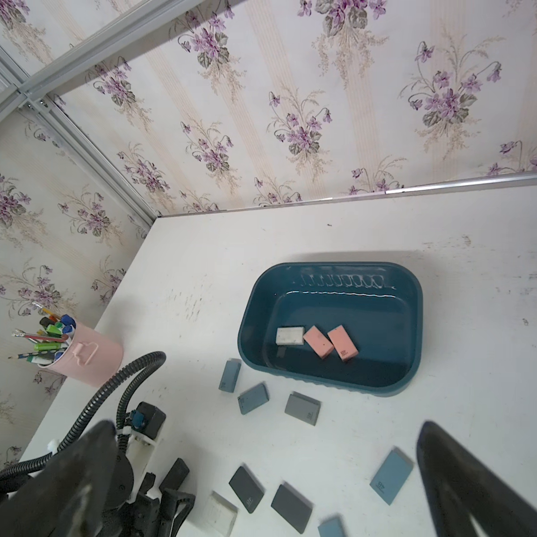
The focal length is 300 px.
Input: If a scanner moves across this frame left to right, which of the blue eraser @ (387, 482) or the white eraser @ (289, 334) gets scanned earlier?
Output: the white eraser
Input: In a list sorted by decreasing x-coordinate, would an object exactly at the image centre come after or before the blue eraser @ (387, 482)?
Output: after
